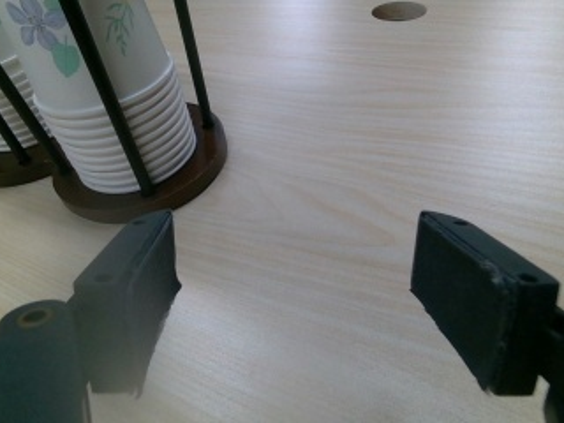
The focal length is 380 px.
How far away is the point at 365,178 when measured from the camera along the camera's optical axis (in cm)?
21.0

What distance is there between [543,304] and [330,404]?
8.7cm

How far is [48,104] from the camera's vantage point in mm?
170

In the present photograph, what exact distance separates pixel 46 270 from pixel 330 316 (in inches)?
5.60

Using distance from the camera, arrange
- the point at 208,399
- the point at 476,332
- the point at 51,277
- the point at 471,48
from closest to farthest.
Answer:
the point at 476,332, the point at 208,399, the point at 51,277, the point at 471,48

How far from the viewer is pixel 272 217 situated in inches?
7.76

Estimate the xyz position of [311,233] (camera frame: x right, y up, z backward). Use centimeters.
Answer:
(1.4, -1.1, -18.8)

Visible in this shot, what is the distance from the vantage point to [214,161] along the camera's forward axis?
0.716 feet

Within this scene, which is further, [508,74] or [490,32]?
[490,32]

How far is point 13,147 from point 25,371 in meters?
0.227

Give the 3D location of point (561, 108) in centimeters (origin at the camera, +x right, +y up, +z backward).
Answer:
(16.6, 6.2, -23.7)

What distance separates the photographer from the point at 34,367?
51 millimetres

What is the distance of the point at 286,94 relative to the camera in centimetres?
28.0

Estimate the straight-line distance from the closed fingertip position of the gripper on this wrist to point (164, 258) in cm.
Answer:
3.9

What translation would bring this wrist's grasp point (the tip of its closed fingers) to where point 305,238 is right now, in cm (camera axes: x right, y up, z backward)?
(0.9, -0.7, -7.3)

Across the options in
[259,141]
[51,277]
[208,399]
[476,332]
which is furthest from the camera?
[259,141]

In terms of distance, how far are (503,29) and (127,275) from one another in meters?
0.357

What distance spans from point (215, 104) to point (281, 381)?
8.05 inches

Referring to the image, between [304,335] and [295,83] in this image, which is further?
[295,83]

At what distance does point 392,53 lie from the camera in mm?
305

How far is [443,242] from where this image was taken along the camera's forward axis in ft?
0.289

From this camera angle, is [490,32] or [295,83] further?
[490,32]

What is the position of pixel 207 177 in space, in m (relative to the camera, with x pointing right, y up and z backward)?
(-0.042, 0.019, -0.214)

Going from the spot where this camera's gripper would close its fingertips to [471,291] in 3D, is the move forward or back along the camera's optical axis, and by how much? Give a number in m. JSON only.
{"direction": "back", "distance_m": 0.034}

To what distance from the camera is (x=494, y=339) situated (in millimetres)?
73

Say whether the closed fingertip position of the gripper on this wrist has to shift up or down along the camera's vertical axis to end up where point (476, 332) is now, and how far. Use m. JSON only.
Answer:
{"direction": "down", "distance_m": 0.018}

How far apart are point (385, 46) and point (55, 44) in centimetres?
25.1
